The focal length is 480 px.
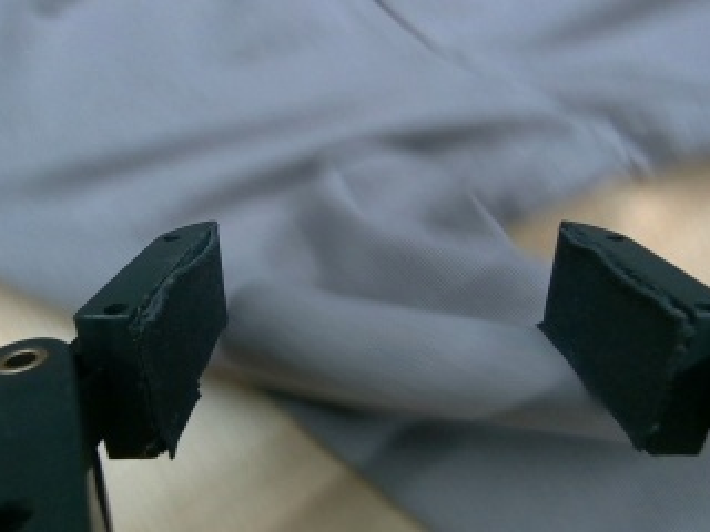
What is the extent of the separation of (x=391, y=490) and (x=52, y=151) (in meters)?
0.163

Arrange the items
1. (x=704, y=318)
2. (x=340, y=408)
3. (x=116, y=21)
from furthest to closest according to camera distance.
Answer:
(x=116, y=21)
(x=340, y=408)
(x=704, y=318)

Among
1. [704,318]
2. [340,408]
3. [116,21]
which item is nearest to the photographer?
[704,318]

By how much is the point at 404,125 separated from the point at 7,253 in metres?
0.141

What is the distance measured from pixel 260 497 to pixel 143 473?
0.104ft

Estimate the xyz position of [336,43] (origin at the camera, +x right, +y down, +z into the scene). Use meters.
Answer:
(-0.008, -0.096, 0.206)

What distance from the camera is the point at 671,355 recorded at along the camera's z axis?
2.80 inches

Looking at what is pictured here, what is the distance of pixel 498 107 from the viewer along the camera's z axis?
18.7 centimetres

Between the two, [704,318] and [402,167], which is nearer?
[704,318]

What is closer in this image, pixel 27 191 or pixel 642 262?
pixel 642 262

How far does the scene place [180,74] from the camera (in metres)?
0.194

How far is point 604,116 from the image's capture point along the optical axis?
18.8 centimetres

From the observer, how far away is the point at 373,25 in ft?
0.692

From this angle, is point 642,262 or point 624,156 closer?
point 642,262

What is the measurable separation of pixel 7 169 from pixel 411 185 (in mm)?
143

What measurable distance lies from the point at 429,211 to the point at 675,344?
0.336 feet

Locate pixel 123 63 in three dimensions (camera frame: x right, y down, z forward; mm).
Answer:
(-95, -83, 196)

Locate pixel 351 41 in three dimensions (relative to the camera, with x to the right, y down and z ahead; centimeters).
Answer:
(-0.1, -9.7, 20.7)

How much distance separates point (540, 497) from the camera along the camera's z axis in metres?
0.124

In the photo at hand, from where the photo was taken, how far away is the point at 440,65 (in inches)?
7.91

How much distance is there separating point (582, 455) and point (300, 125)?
143 millimetres

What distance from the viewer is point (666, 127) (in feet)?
0.602

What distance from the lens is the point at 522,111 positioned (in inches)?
7.33
